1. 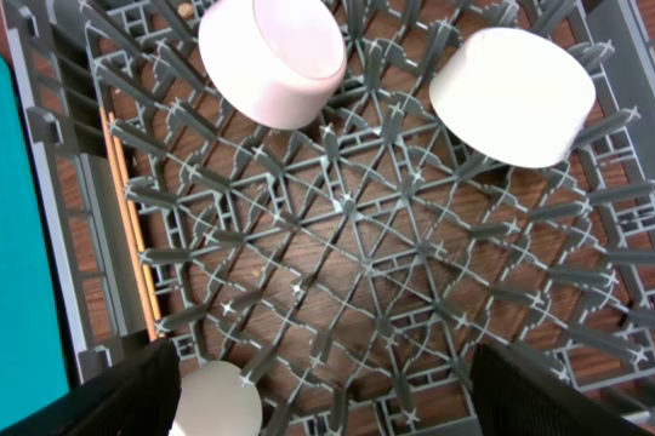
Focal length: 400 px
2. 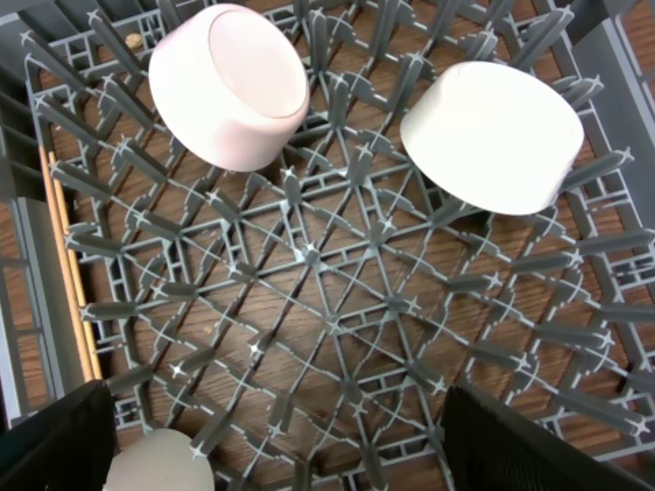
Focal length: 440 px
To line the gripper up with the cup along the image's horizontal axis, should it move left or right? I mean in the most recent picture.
left
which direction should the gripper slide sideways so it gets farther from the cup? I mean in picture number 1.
left
